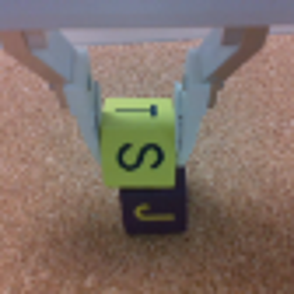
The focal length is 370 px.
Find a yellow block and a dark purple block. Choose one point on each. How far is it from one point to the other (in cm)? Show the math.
Yellow block: pixel (145, 138), depth ≈ 17.9 cm
Dark purple block: pixel (148, 215), depth ≈ 19.9 cm
Difference in the image plane ≈ 4.1 cm
Depth difference = 19.9 − 17.9 = 2.0 cm
Distance = √(difference in the image plane² + depth difference²) = √(4.1² + 2.0²) = 4.6 cm
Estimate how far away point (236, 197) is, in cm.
22.8
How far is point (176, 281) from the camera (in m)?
0.193
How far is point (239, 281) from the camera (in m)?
0.190
